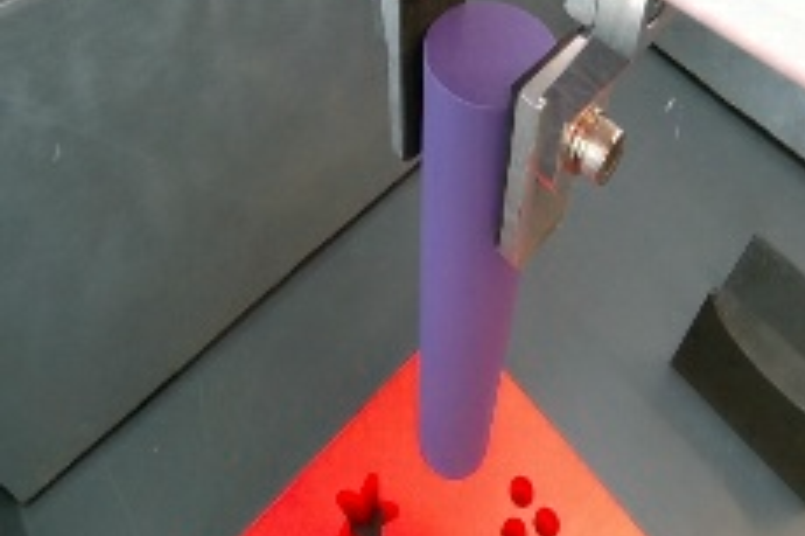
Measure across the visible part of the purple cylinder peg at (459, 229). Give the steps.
True size: about 15.9 cm
Edges: (424, 456), (496, 0)
Size in pixels = sqrt((496 - 424)^2 + (456 - 0)^2) = 462 px
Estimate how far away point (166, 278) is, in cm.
39.9
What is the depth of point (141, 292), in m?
0.391
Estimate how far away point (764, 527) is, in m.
0.368
